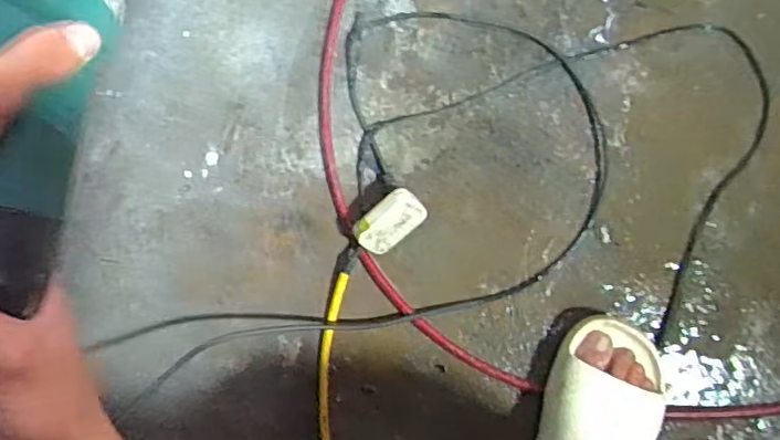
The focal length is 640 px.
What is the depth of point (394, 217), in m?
0.714
